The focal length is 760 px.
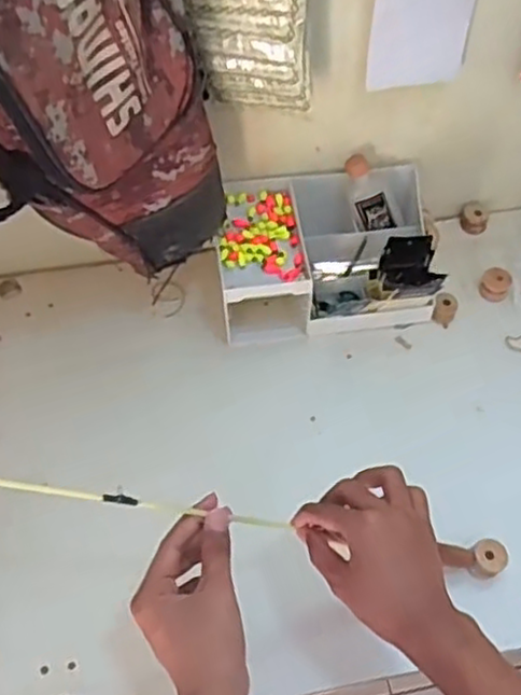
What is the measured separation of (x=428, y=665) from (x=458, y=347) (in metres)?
0.420

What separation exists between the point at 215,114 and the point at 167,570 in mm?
441

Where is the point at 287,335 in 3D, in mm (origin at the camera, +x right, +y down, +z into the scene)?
(30, -13, 817)

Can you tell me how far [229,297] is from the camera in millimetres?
756

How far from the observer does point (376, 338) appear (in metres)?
0.828

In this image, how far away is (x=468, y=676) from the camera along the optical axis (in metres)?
0.448

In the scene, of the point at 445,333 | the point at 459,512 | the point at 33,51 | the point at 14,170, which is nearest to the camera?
the point at 33,51

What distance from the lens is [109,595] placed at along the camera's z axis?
2.244 feet

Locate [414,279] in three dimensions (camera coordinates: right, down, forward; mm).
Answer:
(160, -70, 780)

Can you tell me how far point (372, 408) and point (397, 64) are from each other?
0.337 metres

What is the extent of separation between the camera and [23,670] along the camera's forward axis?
2.133 feet

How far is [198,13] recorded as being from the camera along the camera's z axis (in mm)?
607

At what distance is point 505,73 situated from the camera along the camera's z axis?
2.471ft

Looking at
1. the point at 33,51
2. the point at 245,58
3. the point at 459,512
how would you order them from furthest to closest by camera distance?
1. the point at 459,512
2. the point at 245,58
3. the point at 33,51

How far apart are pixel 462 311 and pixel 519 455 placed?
173mm

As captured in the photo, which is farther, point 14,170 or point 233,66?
point 233,66

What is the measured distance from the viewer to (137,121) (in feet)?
1.893

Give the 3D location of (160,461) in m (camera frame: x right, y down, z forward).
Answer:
(-0.098, 0.113, 0.755)

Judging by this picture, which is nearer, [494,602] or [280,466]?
[494,602]

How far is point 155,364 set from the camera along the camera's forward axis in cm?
82.2

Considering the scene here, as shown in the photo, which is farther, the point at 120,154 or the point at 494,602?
the point at 494,602

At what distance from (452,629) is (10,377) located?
0.532 m

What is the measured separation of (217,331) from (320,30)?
0.317 m
